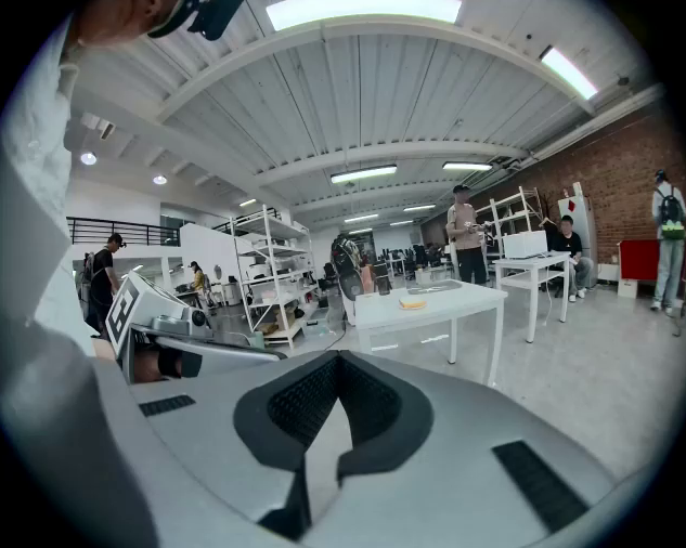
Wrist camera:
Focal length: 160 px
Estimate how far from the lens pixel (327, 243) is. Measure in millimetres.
5971 mm
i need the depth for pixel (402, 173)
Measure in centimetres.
352.9 cm
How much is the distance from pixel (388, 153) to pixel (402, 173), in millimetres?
1441 mm
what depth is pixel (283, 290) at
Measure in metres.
2.291 m
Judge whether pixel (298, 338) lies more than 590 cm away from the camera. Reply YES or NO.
NO
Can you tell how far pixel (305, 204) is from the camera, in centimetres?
453.0 cm
